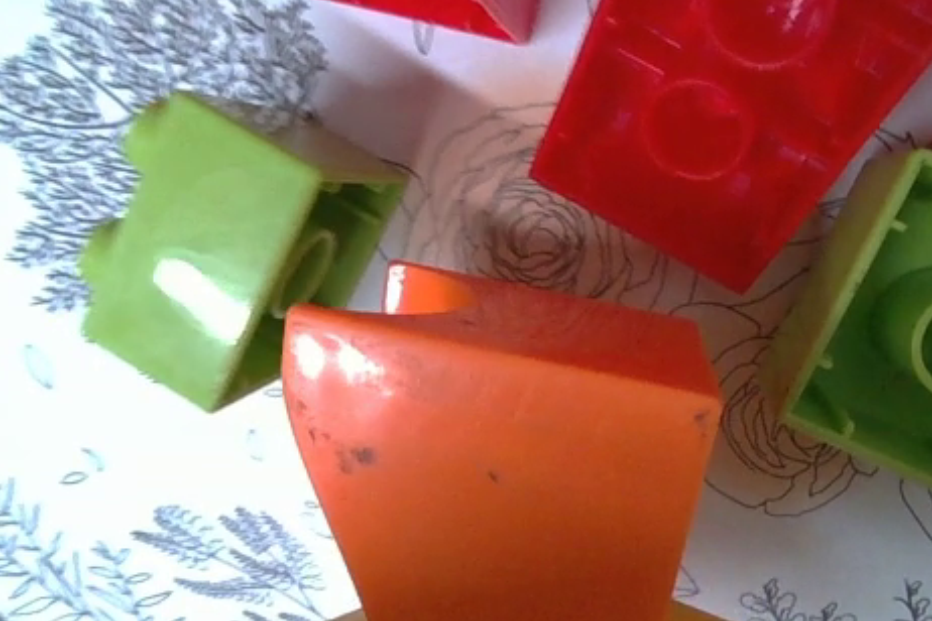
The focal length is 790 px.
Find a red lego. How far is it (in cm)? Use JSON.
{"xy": [775, 37], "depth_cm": 8.0}
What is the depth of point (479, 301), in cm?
8.4
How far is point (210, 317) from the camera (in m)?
0.09
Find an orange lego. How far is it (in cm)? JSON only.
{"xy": [503, 501], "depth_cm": 7.1}
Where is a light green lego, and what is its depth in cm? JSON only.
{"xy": [210, 259], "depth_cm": 8.7}
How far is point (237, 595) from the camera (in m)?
0.13
